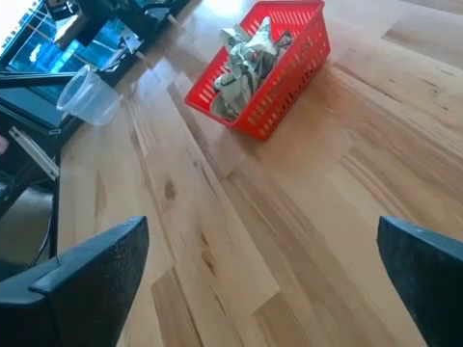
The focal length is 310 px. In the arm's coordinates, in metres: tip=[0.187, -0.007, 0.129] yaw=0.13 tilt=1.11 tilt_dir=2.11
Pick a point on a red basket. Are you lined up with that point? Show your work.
Red basket: at (295, 15)
Spot straight below the gripper: (390, 301)
Offset right in the image ≈ -0.007 m
Offset up in the image ≈ 0.282 m
Image right, in the arm's axes = (cos(yaw), sin(yaw)) = (cos(0.13), sin(0.13)) = (0.992, 0.130)
Image up, in the arm's axes = (-sin(yaw), cos(yaw)) = (-0.130, 0.992)
Move = offset right × image right + offset up × image up = -0.007 × (0.992, 0.130) + 0.282 × (-0.130, 0.992) = (-0.044, 0.279) m
Target = tip + move = (0.187, -0.007) + (-0.044, 0.279) = (0.143, 0.272) m
Length of the move = √((-0.044)² + 0.279²) = 0.282 m
Lined up (within 0.02 m)? 0.282 ≥ 0.02, so no
